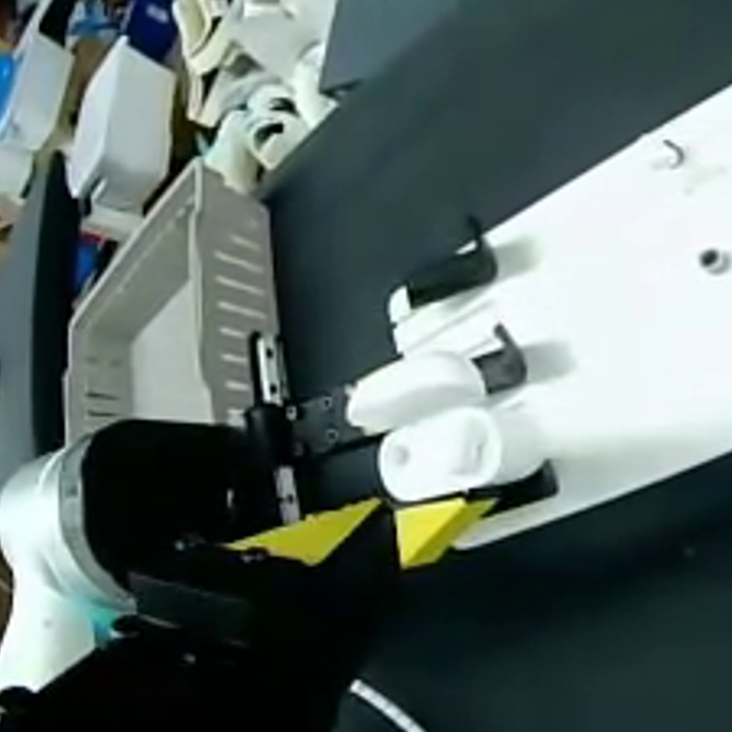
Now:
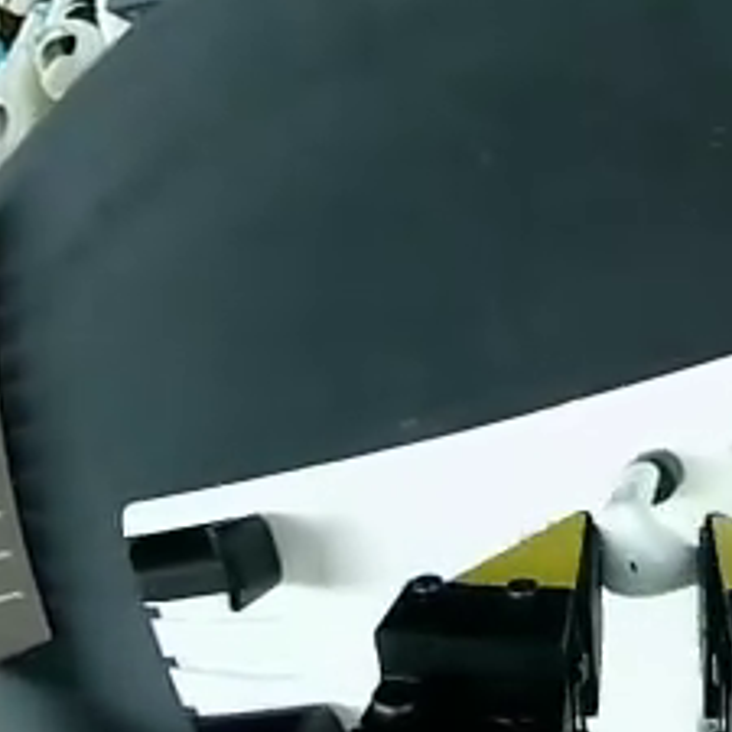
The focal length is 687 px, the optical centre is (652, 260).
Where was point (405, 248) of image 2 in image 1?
[562, 112]
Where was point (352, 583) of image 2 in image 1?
[538, 265]
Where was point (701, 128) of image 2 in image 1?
[681, 33]
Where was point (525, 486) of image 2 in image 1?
[620, 183]
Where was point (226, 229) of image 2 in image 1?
[467, 134]
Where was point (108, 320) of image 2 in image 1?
[387, 206]
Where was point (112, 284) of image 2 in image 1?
[389, 187]
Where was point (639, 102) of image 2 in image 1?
[655, 31]
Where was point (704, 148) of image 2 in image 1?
[683, 40]
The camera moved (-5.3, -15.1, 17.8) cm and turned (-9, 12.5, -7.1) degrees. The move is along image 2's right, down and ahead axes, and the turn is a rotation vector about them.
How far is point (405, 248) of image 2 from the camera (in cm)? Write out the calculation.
In image 1: (562, 112)
Lens distortion: too large to triangulate
Estimated depth ≈ 17.0 cm
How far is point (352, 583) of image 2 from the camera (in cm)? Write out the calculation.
In image 1: (538, 265)
Lens distortion: too large to triangulate
Estimated depth ≈ 15.6 cm
